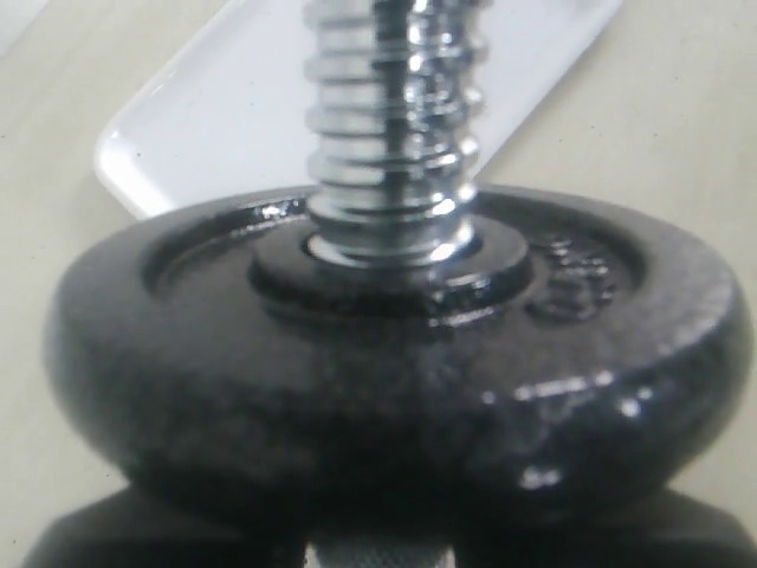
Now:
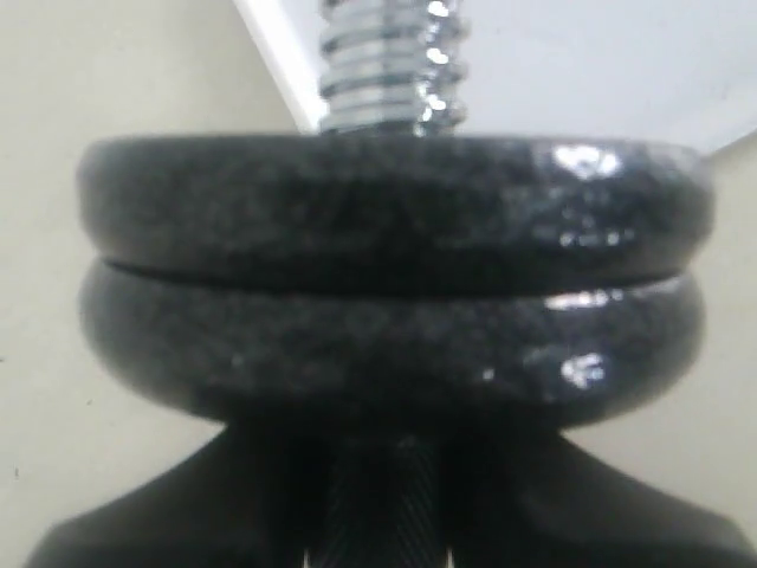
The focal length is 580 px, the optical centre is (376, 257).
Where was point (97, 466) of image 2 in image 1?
out of view
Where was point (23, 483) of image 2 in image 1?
out of view
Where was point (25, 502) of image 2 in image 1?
out of view
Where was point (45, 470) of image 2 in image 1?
out of view
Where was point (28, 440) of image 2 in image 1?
out of view
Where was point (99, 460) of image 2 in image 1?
out of view
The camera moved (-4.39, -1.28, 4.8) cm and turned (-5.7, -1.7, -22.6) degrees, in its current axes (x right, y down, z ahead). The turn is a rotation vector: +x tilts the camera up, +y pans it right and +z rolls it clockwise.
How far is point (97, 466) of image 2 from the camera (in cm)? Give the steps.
Match in image 1: out of view, so can't triangulate
Depth by eye ~ 23.4 cm
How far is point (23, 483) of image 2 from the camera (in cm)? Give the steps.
Match in image 1: out of view, so can't triangulate
Depth by eye ~ 23.6 cm
